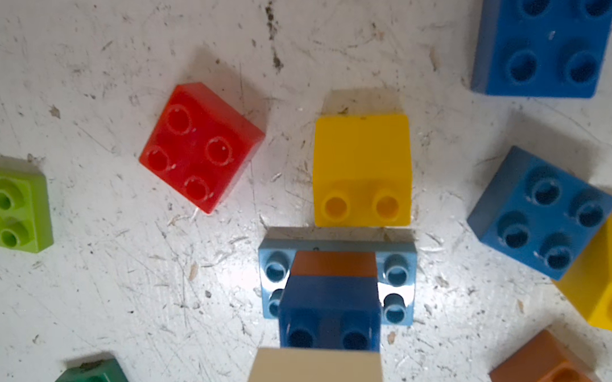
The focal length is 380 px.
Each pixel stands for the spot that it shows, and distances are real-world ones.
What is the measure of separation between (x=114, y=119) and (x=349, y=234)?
0.107 metres

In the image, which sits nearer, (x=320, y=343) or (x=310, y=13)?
(x=320, y=343)

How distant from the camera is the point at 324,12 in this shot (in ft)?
0.469

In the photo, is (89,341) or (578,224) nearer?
(578,224)

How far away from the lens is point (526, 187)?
0.130 m

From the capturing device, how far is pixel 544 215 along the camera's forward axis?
132 mm

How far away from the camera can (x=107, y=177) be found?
6.56 inches

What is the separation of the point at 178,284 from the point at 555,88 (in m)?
0.163

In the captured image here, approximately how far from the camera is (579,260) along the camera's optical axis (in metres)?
0.140

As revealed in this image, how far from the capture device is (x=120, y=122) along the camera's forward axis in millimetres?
160

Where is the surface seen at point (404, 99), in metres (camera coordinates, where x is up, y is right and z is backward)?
(0.031, 0.037, -0.146)

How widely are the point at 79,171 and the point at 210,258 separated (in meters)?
0.066

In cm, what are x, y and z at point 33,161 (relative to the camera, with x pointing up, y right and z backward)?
(1.1, -11.8, -16.8)

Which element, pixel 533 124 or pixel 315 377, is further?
pixel 533 124

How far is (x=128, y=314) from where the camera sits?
0.597 feet

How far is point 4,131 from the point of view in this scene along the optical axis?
6.56 inches

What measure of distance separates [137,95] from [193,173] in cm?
4.3
